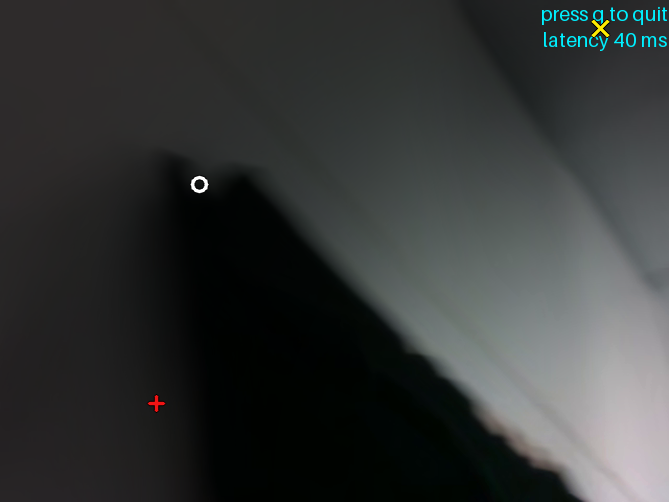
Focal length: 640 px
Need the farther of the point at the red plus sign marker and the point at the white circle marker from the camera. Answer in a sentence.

In terms of distance to the camera, between the point at the red plus sign marker and the point at the white circle marker the larger belongs to the point at the white circle marker.

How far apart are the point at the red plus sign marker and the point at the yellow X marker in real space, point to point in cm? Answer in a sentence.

The 3D distance between the point at the red plus sign marker and the point at the yellow X marker comes to 79.2 cm.

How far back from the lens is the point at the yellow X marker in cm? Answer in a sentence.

From the lens, the point at the yellow X marker is about 82.3 cm away.

